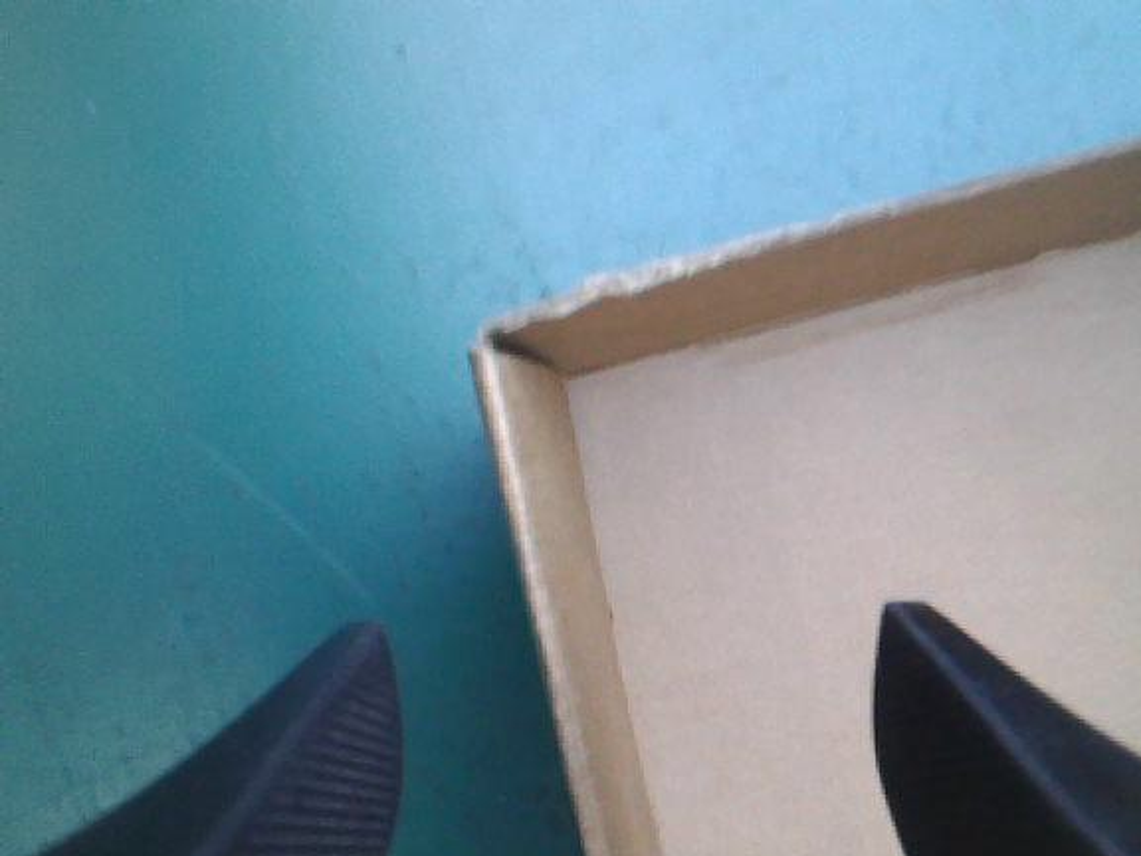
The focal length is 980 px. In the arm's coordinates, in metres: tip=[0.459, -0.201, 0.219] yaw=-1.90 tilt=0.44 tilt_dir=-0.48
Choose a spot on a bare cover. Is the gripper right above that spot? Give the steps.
Bare cover: pixel (793, 516)
Spot straight below the gripper: (598, 589)
Offset right in the picture ≈ 0.054 m
Offset up in the picture ≈ 0.016 m
Picture right, in the arm's axes = (cos(yaw), sin(yaw)) = (cos(-1.90), sin(-1.90)) = (-0.323, -0.946)
Picture up, in the arm's axes = (-sin(yaw), cos(yaw)) = (0.946, -0.323)
Move = offset right · picture right + offset up · picture up = 0.054 · (-0.323, -0.946) + 0.016 · (0.946, -0.323) = (-0.002, -0.056) m
New position = tip + move = (0.459, -0.201) + (-0.002, -0.056) = (0.457, -0.257) m
Length of the move = √((-0.002)² + (-0.056)²) = 0.056 m
Lined up (within 0.02 m)? 0.056 ≥ 0.02, so no
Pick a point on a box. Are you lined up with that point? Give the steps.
Box: pixel (894, 478)
Spot straight below the gripper: (598, 589)
Offset right in the picture ≈ 0.082 m
Offset up in the picture ≈ 0.026 m
Picture right, in the arm's axes = (cos(yaw), sin(yaw)) = (cos(-1.90), sin(-1.90)) = (-0.323, -0.946)
Picture up, in the arm's axes = (-sin(yaw), cos(yaw)) = (0.946, -0.323)
Move = offset right · picture right + offset up · picture up = 0.082 · (-0.323, -0.946) + 0.026 · (0.946, -0.323) = (-0.002, -0.086) m
New position = tip + move = (0.459, -0.201) + (-0.002, -0.086) = (0.457, -0.287) m
Length of the move = √((-0.002)² + (-0.086)²) = 0.086 m
Lined up (within 0.02 m)? 0.086 ≥ 0.02, so no
